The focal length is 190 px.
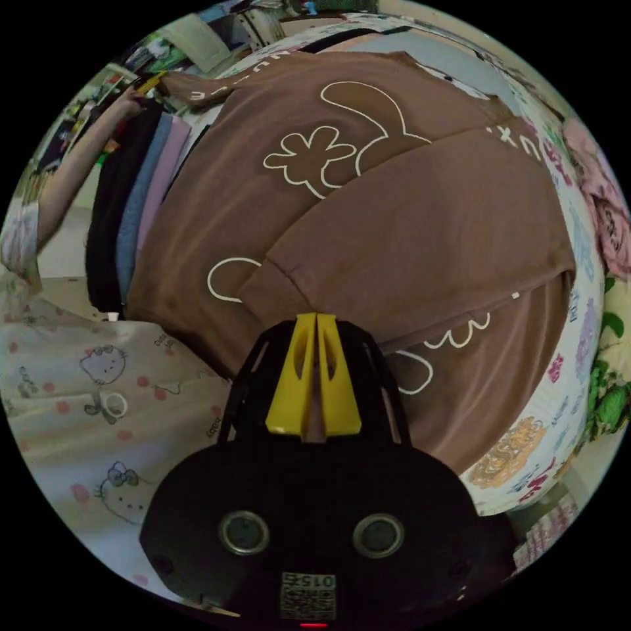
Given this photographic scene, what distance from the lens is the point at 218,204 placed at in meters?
0.20

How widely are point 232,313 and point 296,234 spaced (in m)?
0.12

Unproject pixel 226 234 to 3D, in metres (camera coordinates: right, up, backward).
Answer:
(-0.114, 0.107, -0.200)

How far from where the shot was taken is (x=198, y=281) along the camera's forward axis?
21.2 centimetres

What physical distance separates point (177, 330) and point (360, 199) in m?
0.30

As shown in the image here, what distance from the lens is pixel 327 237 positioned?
0.17 m

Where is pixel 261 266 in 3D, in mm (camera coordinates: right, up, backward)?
(-59, 58, -186)

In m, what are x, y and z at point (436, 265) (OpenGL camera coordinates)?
(0.118, 0.056, -0.160)

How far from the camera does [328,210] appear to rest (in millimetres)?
170

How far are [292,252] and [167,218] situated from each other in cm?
24.6

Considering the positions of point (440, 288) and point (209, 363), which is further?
point (209, 363)

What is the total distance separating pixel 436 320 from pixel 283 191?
8.67 inches

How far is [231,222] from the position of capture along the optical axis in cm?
19.8

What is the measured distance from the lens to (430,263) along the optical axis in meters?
0.16

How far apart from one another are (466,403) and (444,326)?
0.378 feet

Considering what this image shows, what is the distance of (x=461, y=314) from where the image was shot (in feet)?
0.54

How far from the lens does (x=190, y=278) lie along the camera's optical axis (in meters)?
0.21

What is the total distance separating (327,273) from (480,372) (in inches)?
8.70

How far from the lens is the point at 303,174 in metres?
0.18
